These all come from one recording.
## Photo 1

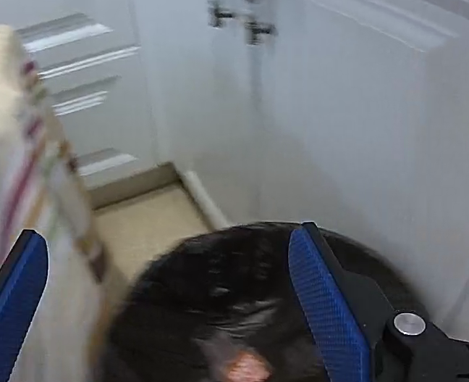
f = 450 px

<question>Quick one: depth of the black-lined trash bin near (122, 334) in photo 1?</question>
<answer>~0.355 metres</answer>
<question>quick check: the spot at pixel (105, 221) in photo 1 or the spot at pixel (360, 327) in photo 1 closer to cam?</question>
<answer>The spot at pixel (360, 327) in photo 1</answer>
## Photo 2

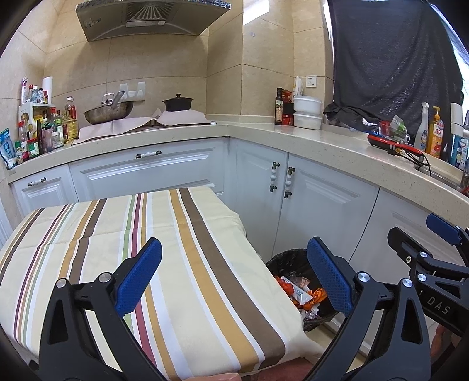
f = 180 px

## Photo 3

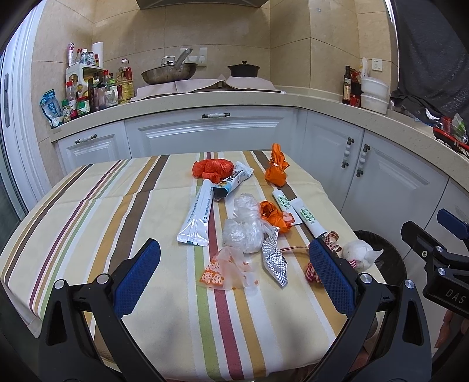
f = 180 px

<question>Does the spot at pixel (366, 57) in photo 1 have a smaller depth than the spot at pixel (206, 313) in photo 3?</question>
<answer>No</answer>
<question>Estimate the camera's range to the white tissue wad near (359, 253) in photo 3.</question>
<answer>~0.170 metres</answer>
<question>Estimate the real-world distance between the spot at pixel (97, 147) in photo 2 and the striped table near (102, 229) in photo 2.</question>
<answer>~0.421 metres</answer>
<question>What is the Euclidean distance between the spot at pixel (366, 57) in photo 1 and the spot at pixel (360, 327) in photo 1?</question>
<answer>~0.298 metres</answer>
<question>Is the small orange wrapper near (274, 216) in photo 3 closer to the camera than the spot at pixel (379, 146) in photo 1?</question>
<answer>Yes</answer>
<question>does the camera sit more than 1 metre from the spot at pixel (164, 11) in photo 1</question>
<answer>No</answer>
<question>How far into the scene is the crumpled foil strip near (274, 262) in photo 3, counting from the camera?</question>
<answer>~0.199 metres</answer>
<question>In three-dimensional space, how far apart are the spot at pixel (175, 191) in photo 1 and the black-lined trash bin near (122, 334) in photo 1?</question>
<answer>~0.759 metres</answer>
